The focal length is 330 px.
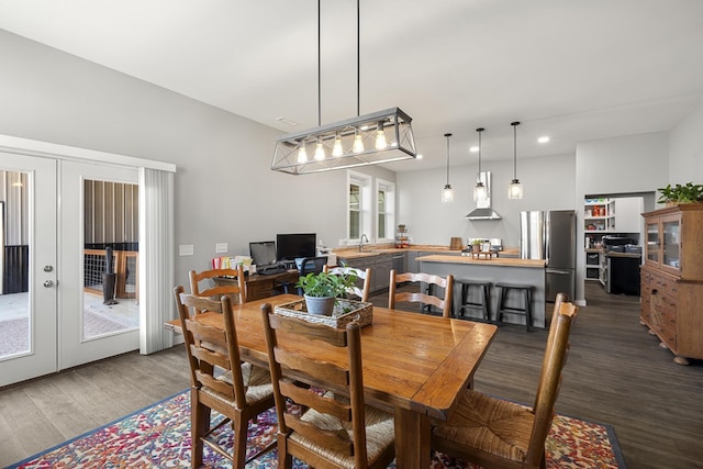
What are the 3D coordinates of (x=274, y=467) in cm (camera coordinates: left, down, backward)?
(45, 135, -189)

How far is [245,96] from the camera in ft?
12.7

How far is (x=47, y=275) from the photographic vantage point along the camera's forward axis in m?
2.98

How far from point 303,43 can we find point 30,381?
3.78m

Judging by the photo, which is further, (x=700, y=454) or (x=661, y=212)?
(x=661, y=212)

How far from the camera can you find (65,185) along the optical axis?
306 cm

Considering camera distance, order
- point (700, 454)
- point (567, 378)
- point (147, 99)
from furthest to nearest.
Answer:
point (147, 99) → point (567, 378) → point (700, 454)

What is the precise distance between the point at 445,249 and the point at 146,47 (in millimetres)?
6732

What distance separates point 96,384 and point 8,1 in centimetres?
302

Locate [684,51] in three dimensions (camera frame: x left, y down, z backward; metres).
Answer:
(-2.97, -1.64, -2.91)

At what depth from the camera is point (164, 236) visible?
3656 millimetres

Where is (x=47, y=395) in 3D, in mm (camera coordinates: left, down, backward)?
(2451, 1303, -2637)

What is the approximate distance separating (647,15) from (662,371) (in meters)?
3.11

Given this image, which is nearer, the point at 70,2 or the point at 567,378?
the point at 70,2

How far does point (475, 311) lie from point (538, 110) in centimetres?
294

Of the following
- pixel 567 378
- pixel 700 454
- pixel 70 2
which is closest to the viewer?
pixel 700 454

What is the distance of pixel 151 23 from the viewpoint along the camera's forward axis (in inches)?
101

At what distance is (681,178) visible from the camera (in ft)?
15.1

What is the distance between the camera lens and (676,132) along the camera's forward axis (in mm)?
4859

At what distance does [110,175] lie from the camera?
3.36m

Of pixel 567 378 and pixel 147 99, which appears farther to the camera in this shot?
pixel 147 99

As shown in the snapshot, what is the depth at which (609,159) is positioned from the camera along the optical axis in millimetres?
5531

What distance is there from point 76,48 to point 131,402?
3.09 meters
